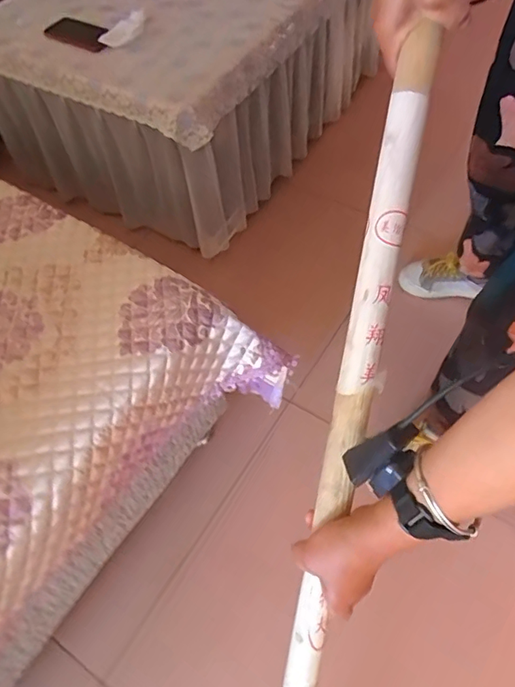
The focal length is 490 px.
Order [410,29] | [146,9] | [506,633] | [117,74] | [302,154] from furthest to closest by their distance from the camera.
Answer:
1. [302,154]
2. [146,9]
3. [117,74]
4. [506,633]
5. [410,29]

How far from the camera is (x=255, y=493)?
966 millimetres

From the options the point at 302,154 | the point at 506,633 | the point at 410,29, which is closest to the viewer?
the point at 410,29

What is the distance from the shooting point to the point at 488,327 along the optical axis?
1.929 feet

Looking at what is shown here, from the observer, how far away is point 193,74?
3.201 ft

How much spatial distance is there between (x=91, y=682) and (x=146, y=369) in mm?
553

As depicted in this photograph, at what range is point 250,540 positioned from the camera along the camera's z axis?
3.037 ft

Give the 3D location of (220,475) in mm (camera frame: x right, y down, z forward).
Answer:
(-74, 264, 978)

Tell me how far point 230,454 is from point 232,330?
0.379 meters

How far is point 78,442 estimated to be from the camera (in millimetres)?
595

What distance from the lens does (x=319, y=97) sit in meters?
1.358

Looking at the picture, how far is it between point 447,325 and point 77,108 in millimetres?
962

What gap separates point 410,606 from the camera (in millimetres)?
877

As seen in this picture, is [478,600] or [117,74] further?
[117,74]

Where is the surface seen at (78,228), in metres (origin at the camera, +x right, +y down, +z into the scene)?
(-0.289, -0.186, 0.795)

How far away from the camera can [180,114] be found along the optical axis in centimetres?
93.2

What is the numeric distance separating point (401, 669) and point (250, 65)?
1172mm

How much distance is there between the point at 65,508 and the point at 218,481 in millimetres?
431

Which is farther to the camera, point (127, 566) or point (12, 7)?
point (12, 7)

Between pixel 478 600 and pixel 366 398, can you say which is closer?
pixel 366 398

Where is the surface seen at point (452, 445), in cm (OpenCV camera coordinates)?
(13.9, 7.3, 35.1)

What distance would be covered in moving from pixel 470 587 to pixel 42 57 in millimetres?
1340

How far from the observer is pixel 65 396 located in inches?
24.28
